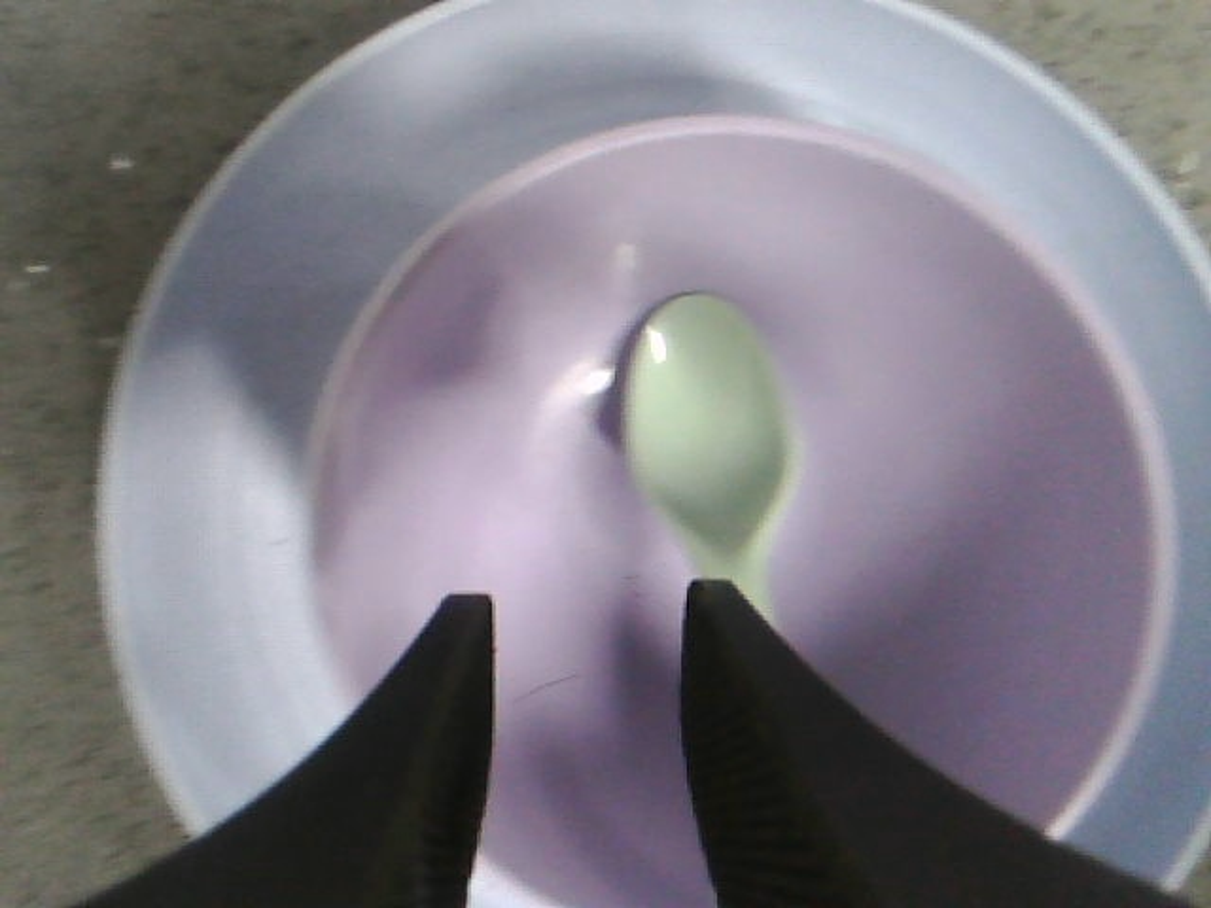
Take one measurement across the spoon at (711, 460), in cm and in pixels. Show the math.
Physical size ~ 3.4 cm
Edges: (639, 483), (794, 435)
Size in the image = sqrt((794 - 639)**2 + (483 - 435)**2) = 162 px
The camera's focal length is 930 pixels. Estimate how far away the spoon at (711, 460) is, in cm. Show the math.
Distance from the camera = focal length * physical size / size in the image = 930 * 3.4 / 162 = 19.5 cm
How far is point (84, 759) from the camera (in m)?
0.213
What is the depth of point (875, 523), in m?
0.189
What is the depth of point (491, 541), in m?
0.193
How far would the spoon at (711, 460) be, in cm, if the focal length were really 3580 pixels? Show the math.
Distance from the camera = focal length * physical size / size in the image = 3580 * 3.4 / 162 = 75.1 cm
